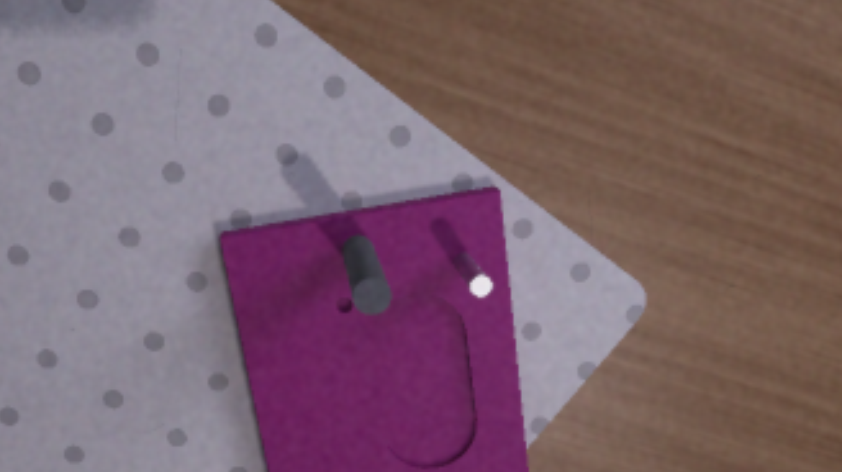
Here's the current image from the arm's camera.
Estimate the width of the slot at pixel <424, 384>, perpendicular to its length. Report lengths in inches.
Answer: 1.5
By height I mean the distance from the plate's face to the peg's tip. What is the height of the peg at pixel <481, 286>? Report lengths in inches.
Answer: 1.3
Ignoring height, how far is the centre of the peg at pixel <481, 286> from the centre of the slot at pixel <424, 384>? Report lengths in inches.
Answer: 2.0
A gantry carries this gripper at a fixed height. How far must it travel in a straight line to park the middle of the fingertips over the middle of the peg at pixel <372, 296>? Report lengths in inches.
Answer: 0.3
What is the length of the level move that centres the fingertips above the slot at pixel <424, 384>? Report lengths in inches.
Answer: 2.4
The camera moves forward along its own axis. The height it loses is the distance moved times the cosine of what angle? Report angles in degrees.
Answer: 16
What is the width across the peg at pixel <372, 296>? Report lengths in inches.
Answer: 0.5
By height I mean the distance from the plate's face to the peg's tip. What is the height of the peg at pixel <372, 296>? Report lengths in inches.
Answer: 2.2
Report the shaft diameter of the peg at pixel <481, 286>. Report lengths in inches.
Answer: 0.3
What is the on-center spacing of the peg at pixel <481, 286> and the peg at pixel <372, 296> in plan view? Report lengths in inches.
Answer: 1.5
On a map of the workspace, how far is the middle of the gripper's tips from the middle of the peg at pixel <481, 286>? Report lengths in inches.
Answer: 1.8
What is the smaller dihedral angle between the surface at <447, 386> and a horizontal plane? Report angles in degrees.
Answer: 0
